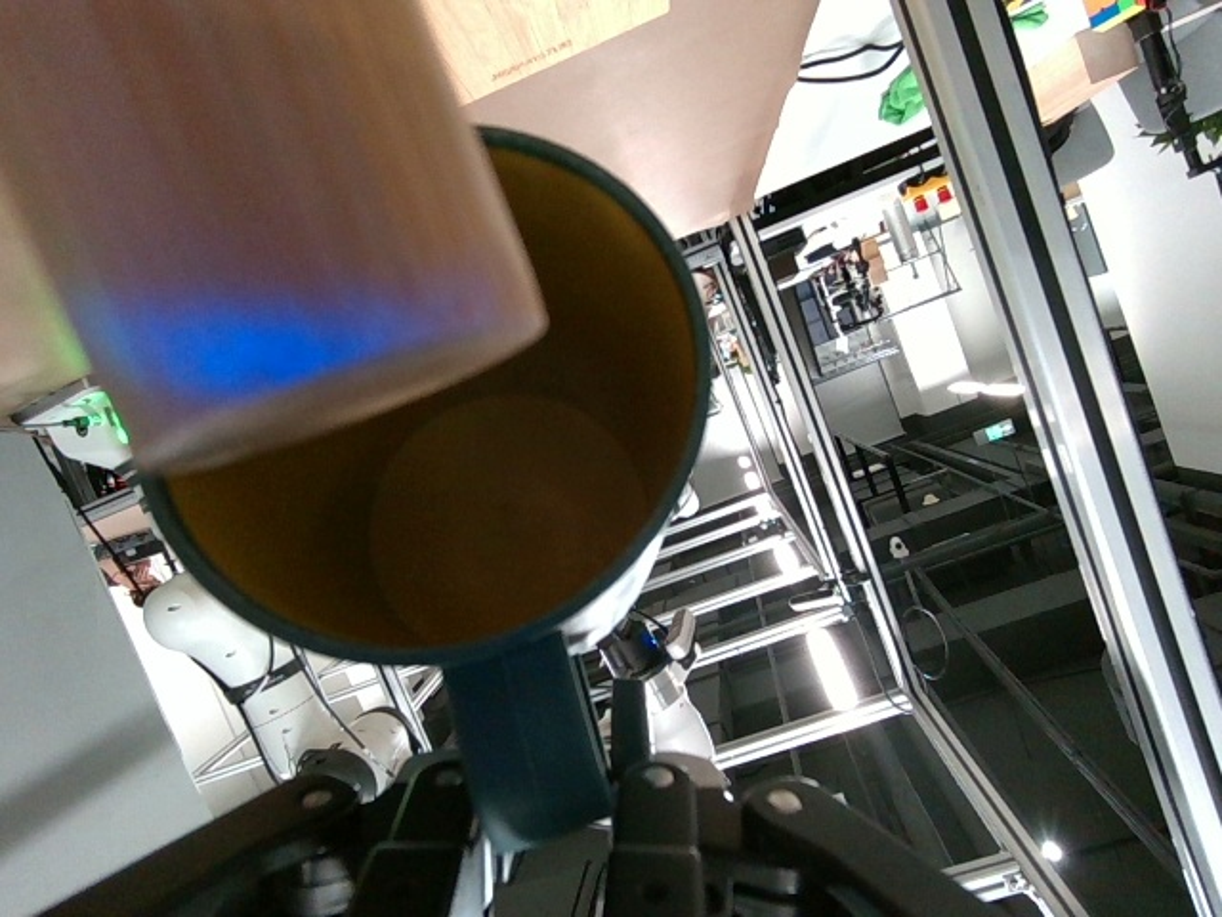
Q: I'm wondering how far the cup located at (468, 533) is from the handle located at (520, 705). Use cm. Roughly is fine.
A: 8 centimetres.
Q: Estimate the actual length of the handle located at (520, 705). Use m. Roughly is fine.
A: 0.03 metres.
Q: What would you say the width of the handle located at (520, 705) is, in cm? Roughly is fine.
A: 2 centimetres.
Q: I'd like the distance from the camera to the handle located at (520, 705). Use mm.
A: 104 millimetres.
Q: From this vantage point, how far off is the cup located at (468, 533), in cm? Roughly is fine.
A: 17 centimetres.
